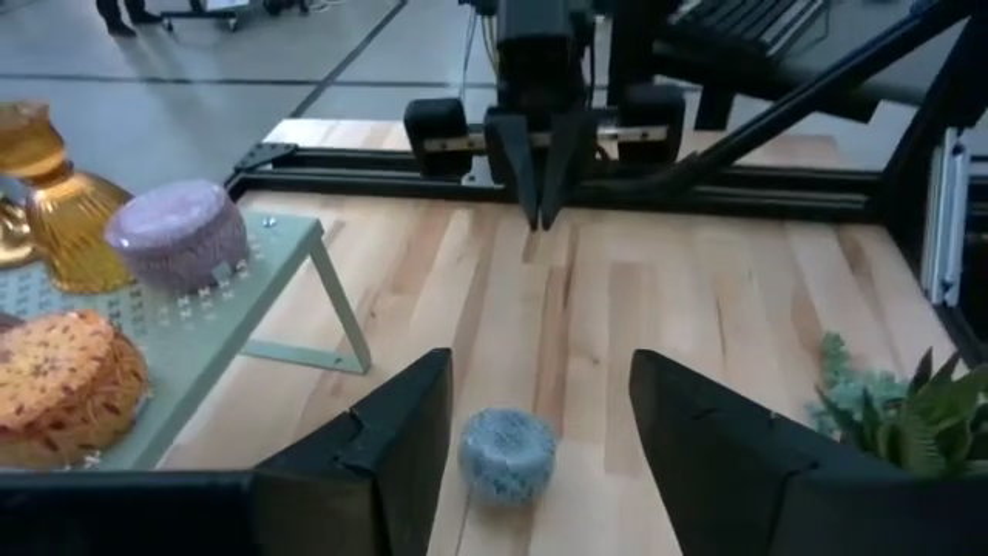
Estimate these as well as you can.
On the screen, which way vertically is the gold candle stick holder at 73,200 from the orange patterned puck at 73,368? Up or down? up
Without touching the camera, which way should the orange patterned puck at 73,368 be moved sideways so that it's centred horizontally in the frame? right
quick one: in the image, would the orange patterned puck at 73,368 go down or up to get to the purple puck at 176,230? up
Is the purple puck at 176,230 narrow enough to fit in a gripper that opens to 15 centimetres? Yes.
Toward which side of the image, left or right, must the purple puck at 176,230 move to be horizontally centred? right
